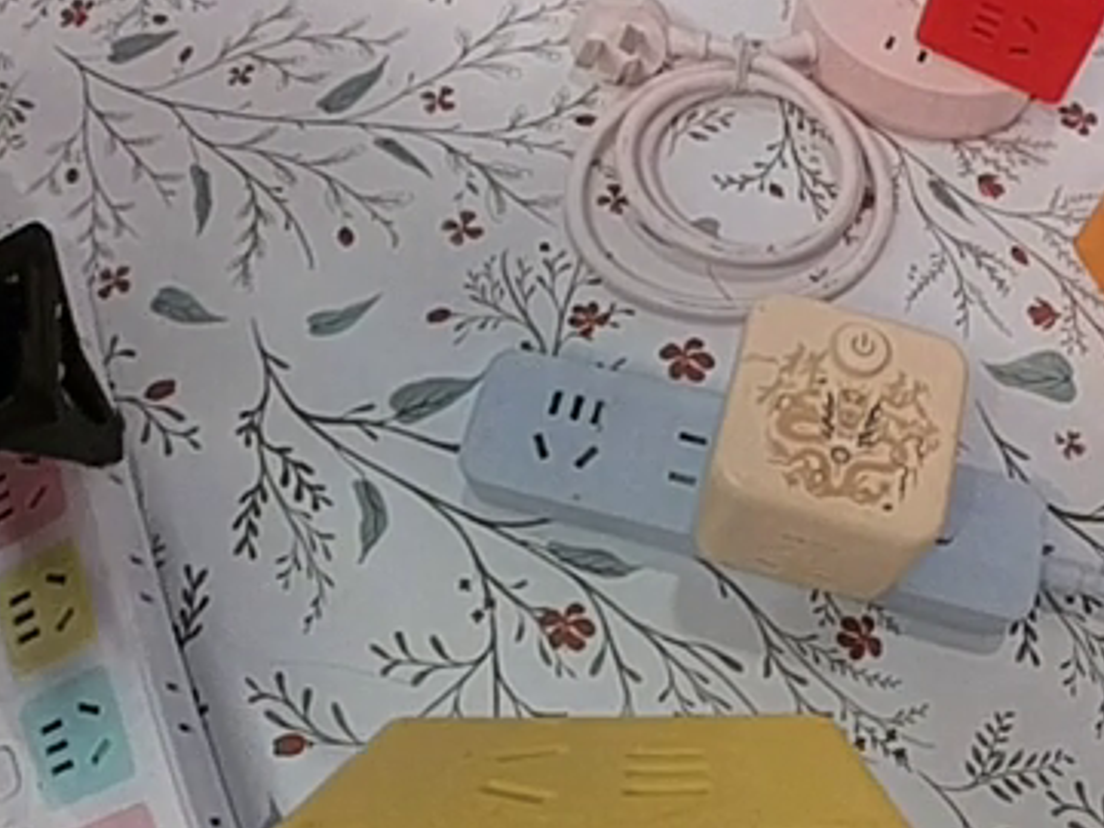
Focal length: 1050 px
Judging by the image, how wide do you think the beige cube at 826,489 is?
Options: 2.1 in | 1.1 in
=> 2.1 in
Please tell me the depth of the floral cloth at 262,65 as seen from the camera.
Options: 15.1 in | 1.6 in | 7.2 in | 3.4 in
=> 15.1 in
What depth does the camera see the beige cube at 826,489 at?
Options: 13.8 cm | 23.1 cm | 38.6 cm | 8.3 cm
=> 23.1 cm
